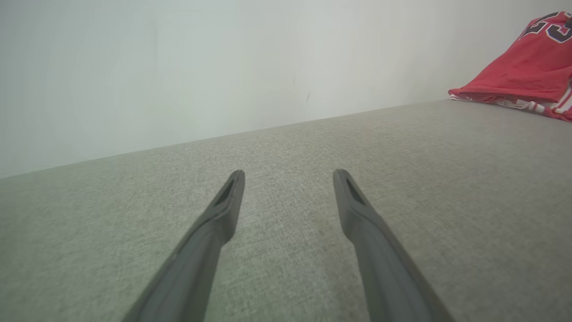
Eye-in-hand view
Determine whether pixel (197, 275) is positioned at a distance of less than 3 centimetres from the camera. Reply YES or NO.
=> NO.
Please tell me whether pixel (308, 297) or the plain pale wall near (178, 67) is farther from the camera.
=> plain pale wall near (178, 67)
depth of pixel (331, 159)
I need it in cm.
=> 18.7
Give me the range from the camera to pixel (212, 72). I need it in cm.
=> 39.9
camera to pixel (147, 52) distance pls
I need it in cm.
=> 34.8
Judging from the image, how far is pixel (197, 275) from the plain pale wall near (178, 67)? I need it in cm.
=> 40.9
